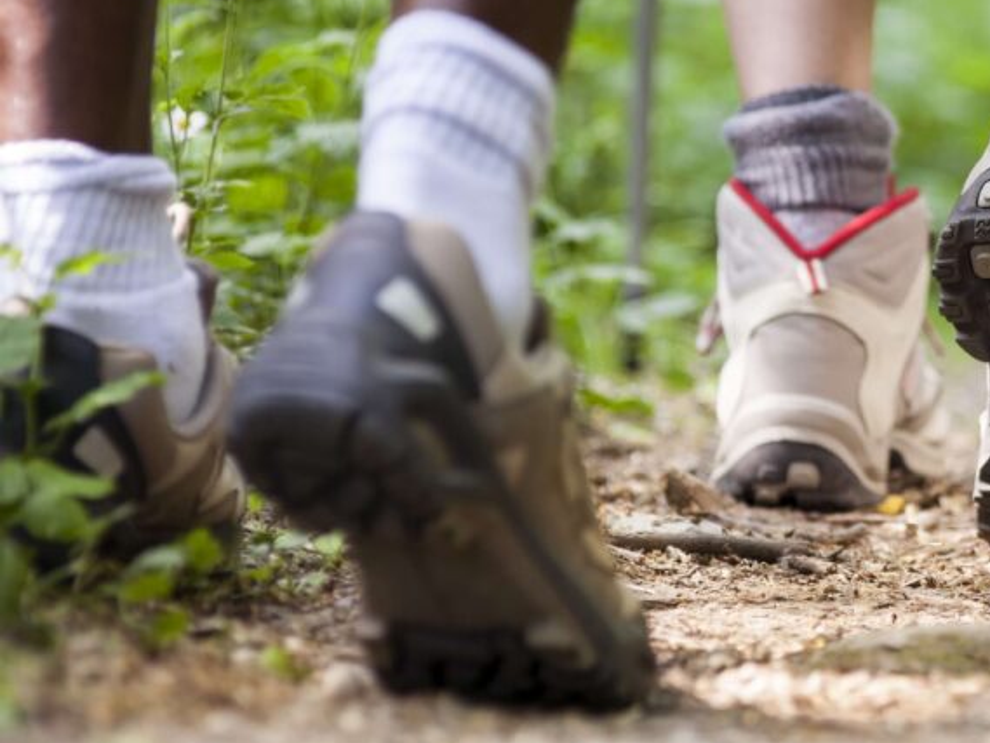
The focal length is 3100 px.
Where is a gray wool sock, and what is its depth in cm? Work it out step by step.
Position in the image: (813, 155)
Edge pixels: (724, 138), (889, 169)
Apparent size = √((889 − 724)² + (169 − 138)²) = 168 px
True size ≈ 8.9 cm
Distance from the camera = focal length × true size / apparent size = 3100 × 8.9 / 168 = 164.2 cm
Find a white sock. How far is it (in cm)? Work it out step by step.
Position in the image: (461, 145)
Edge pixels: (420, 14), (519, 341)
Apparent size = √((519 − 420)² + (341 − 14)²) = 342 px
True size ≈ 12.6 cm
Distance from the camera = focal length × true size / apparent size = 3100 × 12.6 / 342 = 114.2 cm
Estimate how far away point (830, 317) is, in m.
1.611
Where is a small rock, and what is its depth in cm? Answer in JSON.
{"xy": [947, 651], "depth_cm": 124.9}
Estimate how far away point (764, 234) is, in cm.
162.6
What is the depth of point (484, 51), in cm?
114.2
